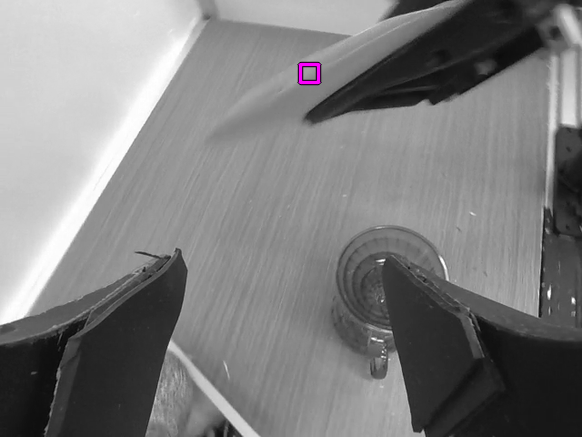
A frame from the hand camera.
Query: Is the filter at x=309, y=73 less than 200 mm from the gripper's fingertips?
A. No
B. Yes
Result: B
